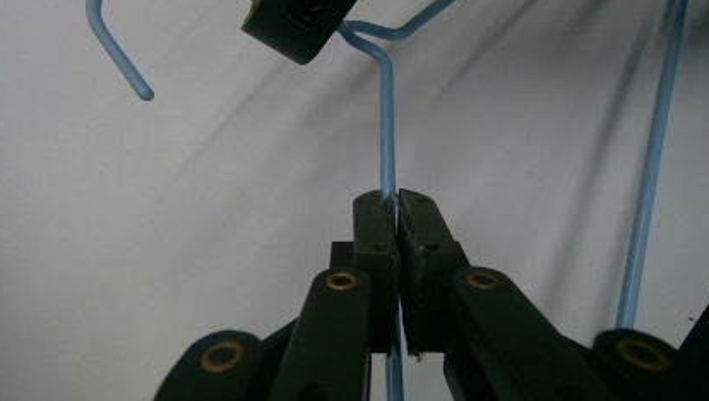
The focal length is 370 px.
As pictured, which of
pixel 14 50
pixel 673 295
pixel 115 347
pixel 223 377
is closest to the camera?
pixel 223 377

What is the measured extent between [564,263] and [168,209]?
17.5 cm

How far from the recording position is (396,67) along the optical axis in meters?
0.183

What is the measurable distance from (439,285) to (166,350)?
0.447ft

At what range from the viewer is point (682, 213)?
0.141 m

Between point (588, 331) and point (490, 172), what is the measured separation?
7.0cm

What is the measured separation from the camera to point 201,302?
0.161m

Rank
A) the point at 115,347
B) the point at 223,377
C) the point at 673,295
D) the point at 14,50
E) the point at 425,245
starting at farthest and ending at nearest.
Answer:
1. the point at 14,50
2. the point at 115,347
3. the point at 673,295
4. the point at 425,245
5. the point at 223,377

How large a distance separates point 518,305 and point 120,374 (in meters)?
0.169

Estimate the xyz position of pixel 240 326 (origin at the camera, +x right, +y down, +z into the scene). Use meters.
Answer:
(-0.048, 0.053, 0.155)

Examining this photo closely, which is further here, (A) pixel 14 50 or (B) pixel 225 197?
(A) pixel 14 50

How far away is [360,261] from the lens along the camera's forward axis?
0.247 feet

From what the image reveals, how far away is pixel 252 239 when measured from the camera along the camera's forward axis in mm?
166

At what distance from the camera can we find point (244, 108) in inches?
7.47

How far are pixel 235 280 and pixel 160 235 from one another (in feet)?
0.150

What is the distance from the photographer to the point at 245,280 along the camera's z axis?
161 millimetres

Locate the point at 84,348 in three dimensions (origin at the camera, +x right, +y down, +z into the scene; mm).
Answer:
(-120, 66, 163)

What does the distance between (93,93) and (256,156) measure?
11.4cm

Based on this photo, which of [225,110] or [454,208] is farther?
[225,110]

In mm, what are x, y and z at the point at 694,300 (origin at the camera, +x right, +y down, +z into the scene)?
(121, 36, 132)

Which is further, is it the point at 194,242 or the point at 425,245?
the point at 194,242

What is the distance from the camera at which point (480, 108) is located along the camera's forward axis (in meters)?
0.169

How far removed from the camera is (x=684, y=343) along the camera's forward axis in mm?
128
